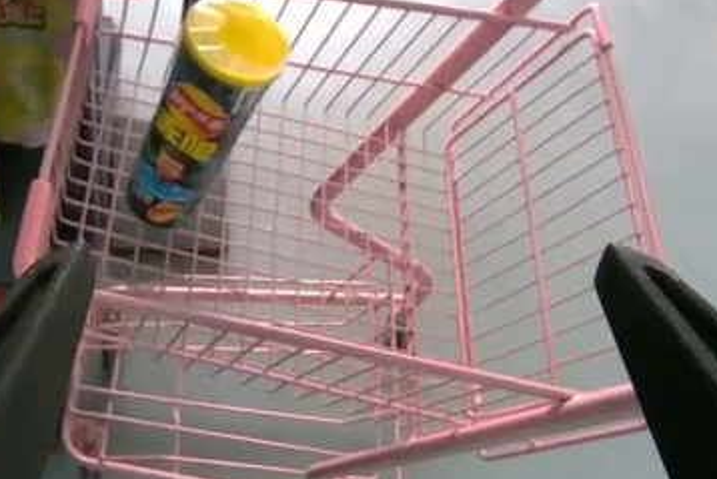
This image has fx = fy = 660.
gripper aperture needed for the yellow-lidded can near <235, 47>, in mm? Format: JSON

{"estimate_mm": 61}

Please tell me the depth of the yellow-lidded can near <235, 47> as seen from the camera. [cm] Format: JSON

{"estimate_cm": 41.8}

